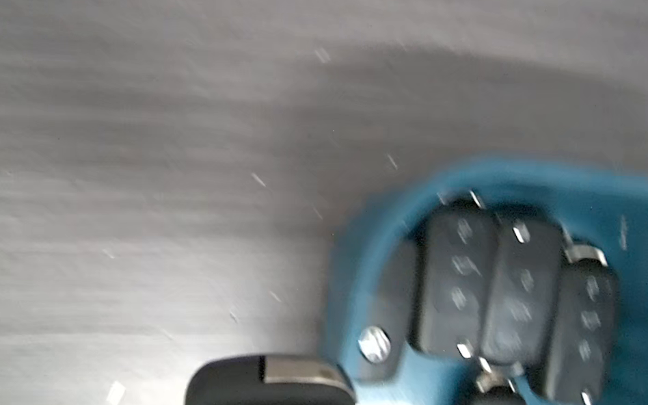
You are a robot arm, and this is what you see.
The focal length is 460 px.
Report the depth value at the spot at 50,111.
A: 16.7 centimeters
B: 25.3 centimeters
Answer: A
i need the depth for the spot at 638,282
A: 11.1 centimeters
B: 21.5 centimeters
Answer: B
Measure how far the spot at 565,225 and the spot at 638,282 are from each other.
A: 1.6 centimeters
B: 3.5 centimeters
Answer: B
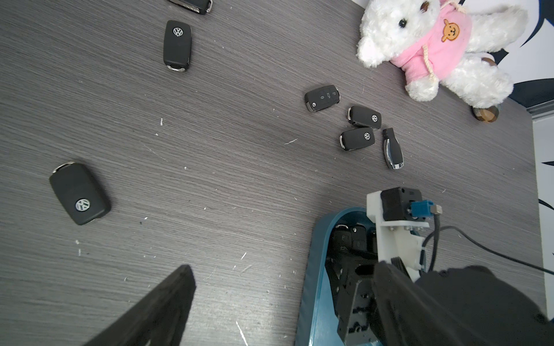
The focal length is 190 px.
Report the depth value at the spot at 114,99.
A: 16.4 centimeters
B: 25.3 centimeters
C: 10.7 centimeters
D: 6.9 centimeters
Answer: B
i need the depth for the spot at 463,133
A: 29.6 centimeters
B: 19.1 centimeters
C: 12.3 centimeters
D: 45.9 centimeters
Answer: D
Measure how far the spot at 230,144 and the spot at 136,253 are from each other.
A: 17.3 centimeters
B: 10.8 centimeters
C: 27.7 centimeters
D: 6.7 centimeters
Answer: A
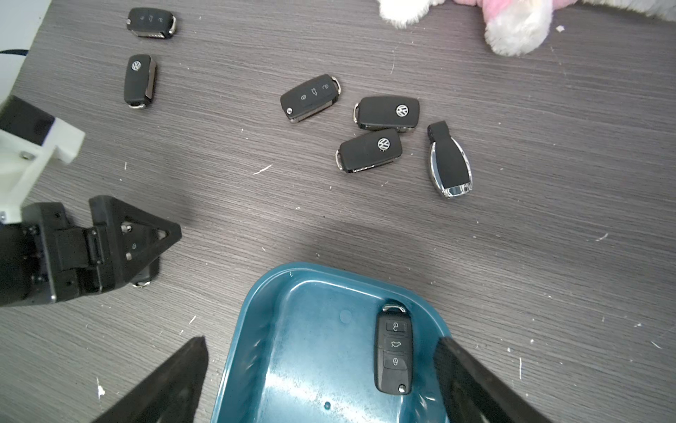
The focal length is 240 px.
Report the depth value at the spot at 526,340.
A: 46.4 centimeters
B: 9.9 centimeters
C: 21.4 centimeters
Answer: C
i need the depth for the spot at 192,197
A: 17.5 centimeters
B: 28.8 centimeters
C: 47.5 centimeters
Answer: B
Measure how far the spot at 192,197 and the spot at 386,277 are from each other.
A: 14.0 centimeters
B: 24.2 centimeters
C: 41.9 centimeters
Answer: B
